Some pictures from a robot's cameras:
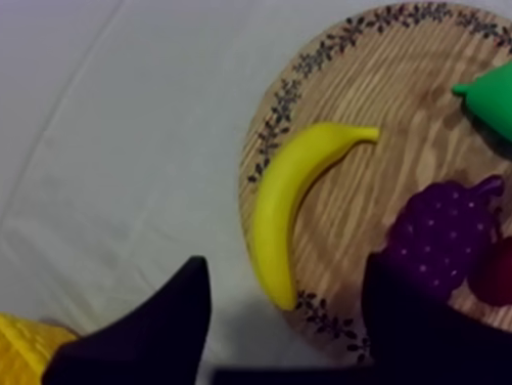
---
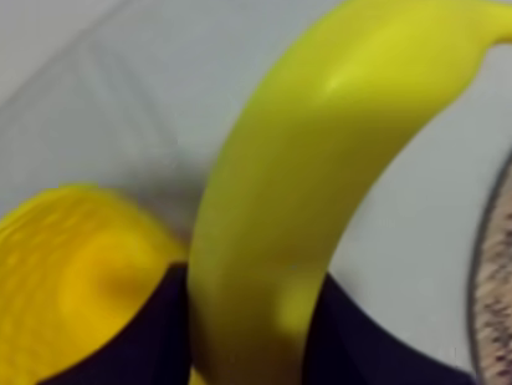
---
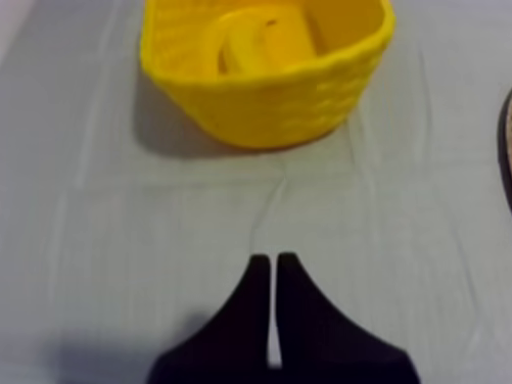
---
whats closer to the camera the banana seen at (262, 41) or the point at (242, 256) the point at (242, 256)
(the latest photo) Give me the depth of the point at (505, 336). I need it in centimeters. about 25.0 centimetres
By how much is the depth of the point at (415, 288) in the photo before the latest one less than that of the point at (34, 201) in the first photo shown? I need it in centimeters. 11.7 centimetres
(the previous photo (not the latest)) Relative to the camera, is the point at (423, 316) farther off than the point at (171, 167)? no
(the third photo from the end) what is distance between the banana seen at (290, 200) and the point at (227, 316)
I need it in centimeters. about 12.0 centimetres
